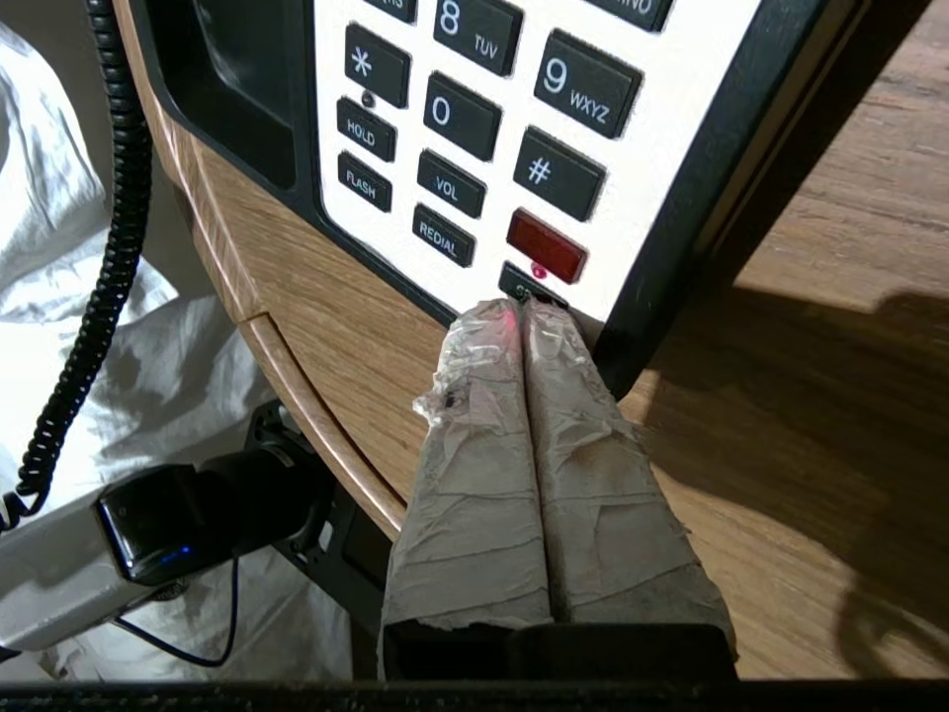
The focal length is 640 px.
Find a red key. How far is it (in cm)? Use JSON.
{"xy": [547, 245], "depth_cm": 10.0}
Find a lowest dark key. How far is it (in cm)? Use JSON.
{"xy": [525, 287], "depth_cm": 11.0}
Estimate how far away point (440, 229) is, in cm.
11.4
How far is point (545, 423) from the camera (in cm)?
9.1
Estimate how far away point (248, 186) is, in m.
0.208
